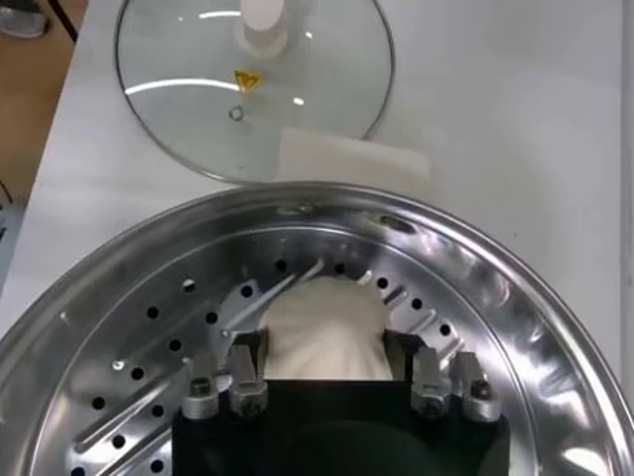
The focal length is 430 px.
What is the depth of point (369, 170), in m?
0.218
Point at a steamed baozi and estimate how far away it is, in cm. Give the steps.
Pixel: (325, 335)
Edge pixels: (267, 327), (384, 327)
Apparent size = 384 - 267 = 117 px
Real size ≈ 6.5 cm
Depth = focal length × real size / apparent size = 430 × 6.5 / 117 = 23.9 cm
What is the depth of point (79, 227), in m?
0.392
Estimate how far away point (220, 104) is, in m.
0.428
